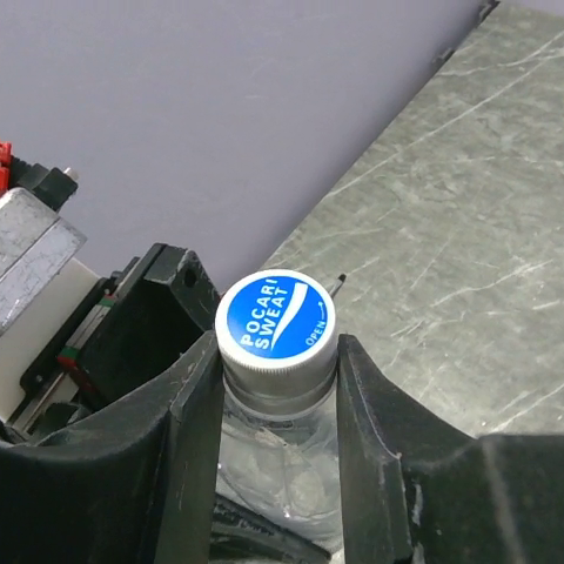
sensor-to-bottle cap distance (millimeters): 118
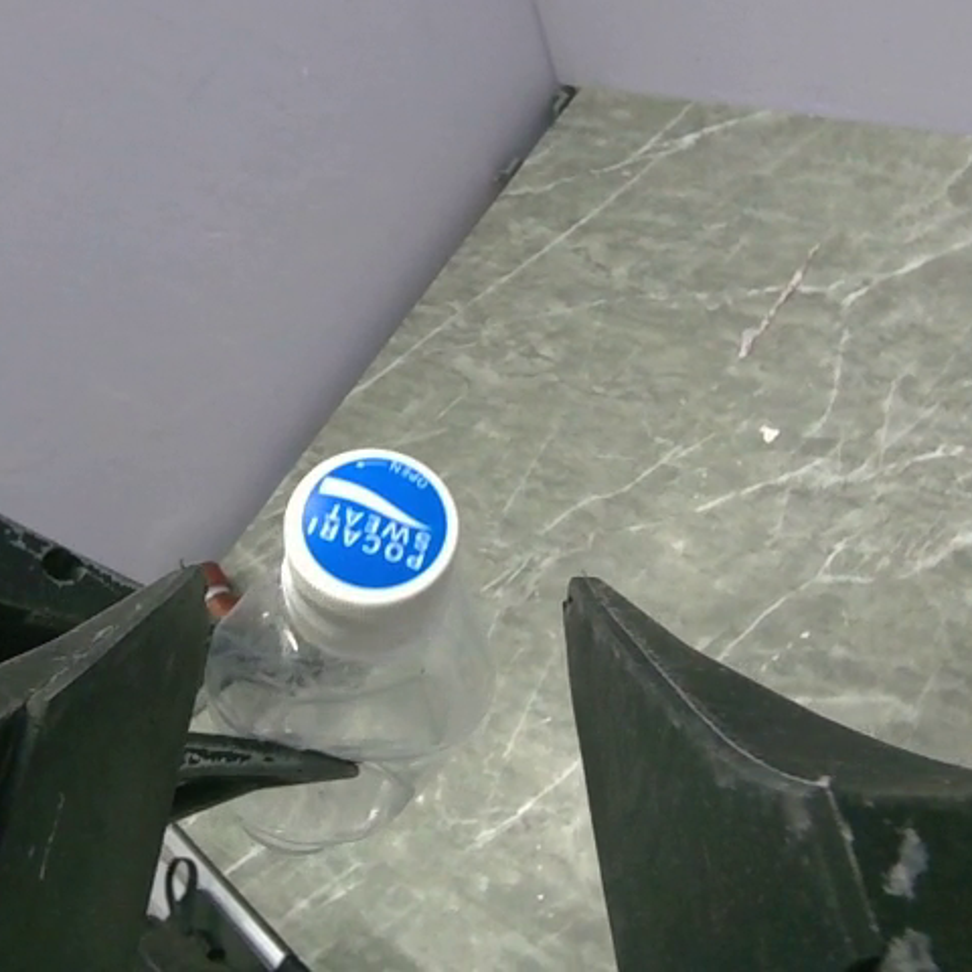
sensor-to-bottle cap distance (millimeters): 144
